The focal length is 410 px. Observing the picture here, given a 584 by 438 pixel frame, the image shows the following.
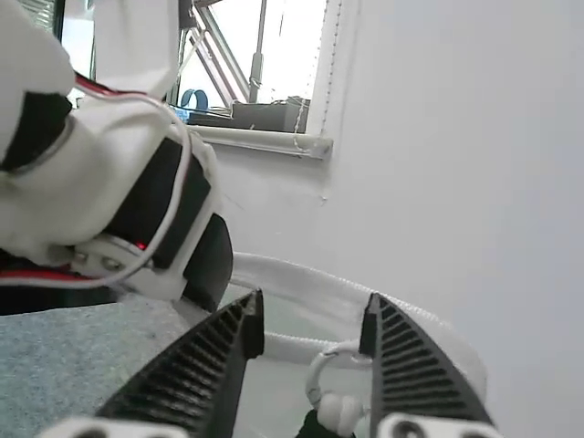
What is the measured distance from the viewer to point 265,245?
73.8 cm

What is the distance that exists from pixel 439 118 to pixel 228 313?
443 mm

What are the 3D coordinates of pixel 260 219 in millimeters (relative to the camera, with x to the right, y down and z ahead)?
(-71, 0, 752)

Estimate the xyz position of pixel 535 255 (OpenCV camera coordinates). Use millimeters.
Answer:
(232, 35, 407)

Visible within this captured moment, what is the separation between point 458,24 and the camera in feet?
1.548

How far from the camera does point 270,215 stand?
0.729 meters

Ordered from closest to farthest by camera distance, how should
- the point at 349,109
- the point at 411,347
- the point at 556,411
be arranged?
the point at 411,347 < the point at 556,411 < the point at 349,109

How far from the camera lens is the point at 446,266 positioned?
476 millimetres

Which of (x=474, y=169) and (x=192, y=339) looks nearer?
(x=192, y=339)

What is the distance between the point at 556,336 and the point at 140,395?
0.420 m

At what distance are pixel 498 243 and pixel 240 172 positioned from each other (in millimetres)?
500

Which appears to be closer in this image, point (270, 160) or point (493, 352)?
point (493, 352)

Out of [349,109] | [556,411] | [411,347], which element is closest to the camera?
[411,347]

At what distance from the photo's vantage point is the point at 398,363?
94 millimetres

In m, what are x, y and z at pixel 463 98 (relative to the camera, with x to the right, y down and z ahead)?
(0.185, -0.137, 0.467)

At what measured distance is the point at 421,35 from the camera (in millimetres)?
509

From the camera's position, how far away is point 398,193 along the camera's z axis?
1.734ft

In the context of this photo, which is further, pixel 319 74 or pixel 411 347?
pixel 319 74

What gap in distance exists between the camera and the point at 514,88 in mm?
426

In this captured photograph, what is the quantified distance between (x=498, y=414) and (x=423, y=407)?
42.5 centimetres

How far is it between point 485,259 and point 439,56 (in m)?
0.244

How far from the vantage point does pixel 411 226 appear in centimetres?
51.3

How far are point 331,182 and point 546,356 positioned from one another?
346 millimetres
